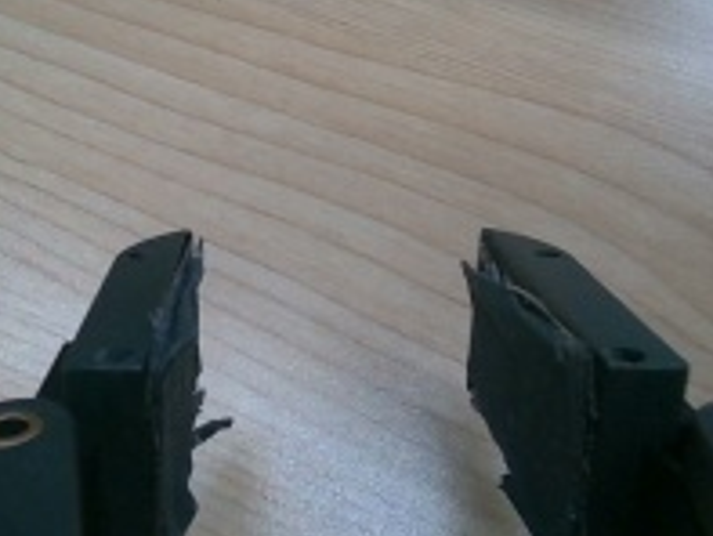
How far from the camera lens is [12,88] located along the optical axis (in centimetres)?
16.7

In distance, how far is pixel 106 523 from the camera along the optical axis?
70 mm

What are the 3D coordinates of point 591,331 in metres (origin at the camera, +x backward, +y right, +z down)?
(-0.076, 0.022, 0.006)

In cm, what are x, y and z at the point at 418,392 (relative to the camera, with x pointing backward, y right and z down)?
(-12.7, 0.9, 2.0)

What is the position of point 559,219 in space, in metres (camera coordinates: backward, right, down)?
(-0.146, 0.036, -0.009)

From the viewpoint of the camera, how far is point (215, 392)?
0.414 ft

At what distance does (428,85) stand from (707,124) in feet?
0.177

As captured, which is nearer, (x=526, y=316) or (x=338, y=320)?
(x=526, y=316)

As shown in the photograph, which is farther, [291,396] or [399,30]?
[399,30]

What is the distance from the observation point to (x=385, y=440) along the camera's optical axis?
122mm

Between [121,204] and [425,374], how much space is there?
0.066 m

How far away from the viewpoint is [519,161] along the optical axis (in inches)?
6.05

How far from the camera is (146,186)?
0.151m

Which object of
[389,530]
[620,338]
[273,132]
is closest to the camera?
[620,338]

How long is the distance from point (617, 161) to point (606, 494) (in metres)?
0.092

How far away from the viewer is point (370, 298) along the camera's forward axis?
136mm

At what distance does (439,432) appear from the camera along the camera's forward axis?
0.123 m

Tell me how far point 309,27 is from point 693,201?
3.45 inches

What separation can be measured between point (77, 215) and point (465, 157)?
0.075m

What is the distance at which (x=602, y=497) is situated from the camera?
75 millimetres

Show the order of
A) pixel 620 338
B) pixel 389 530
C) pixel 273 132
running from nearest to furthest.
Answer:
1. pixel 620 338
2. pixel 389 530
3. pixel 273 132

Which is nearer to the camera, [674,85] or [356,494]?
[356,494]
